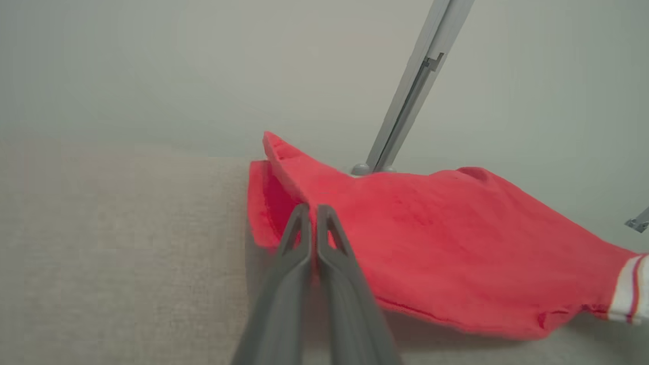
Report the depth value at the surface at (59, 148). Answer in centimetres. 23.1 centimetres.
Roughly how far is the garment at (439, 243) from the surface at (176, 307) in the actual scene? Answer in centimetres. I get 19.8 centimetres.
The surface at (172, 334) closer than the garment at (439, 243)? Yes.
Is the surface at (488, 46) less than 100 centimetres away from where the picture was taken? Yes.
